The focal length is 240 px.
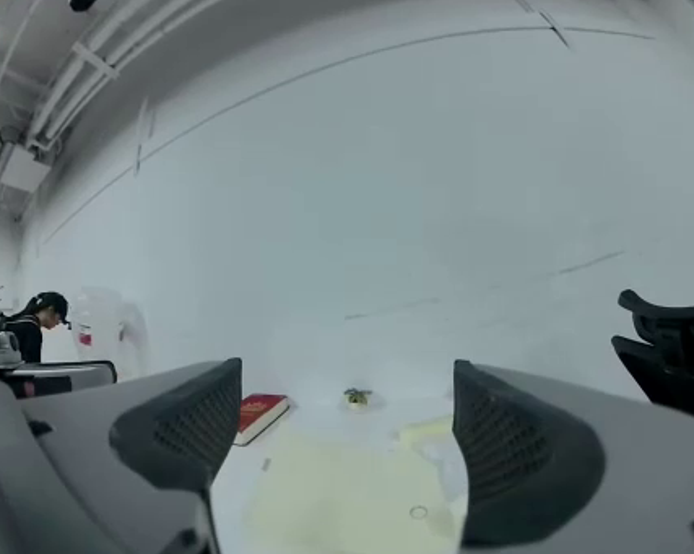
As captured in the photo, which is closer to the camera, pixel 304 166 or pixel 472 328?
pixel 472 328

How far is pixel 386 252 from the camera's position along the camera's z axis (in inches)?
31.13

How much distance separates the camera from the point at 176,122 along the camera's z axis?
3.538 feet

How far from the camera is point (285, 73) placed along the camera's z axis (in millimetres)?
916

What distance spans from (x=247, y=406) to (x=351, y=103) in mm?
1200

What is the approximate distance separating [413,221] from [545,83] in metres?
0.83

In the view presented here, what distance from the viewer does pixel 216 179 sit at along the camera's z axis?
3.186 ft

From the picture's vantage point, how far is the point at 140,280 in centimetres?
107.5

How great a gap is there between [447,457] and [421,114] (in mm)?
1024

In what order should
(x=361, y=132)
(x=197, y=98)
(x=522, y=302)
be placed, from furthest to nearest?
(x=197, y=98)
(x=361, y=132)
(x=522, y=302)

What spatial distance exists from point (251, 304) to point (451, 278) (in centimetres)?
71.5

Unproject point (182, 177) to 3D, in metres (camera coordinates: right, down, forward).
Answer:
(-0.830, -0.477, 1.026)

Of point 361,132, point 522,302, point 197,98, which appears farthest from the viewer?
point 197,98

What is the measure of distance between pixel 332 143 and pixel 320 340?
0.72 metres

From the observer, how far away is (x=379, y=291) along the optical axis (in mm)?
793

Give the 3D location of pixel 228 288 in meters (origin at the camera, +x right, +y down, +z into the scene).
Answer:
(-0.474, 0.054, 0.931)

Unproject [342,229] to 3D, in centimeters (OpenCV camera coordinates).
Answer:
(-1.7, -16.1, 82.9)

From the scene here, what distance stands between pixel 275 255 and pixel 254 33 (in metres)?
1.42

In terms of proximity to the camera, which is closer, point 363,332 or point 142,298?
point 363,332

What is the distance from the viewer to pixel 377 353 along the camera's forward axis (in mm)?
787

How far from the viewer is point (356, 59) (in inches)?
32.79

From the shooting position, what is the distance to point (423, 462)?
44.3 cm

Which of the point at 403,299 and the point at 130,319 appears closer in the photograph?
the point at 403,299
